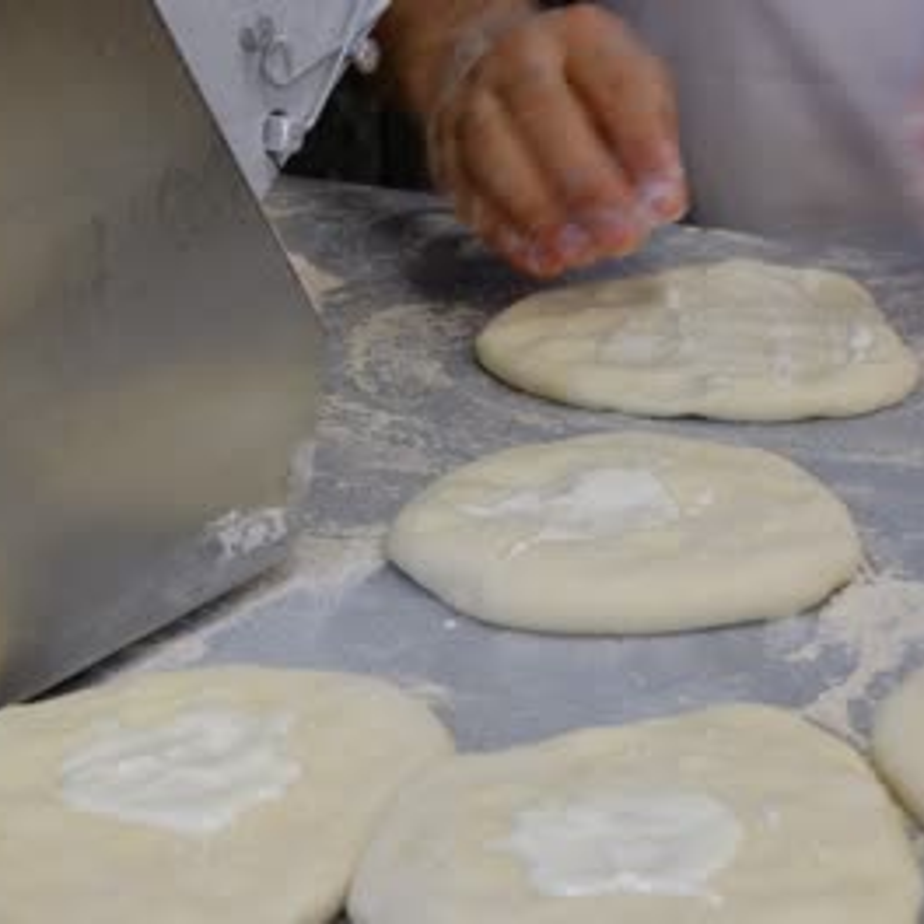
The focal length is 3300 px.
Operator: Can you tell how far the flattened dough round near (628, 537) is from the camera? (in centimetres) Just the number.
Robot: 124.8
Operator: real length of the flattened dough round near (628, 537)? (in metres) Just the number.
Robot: 0.175
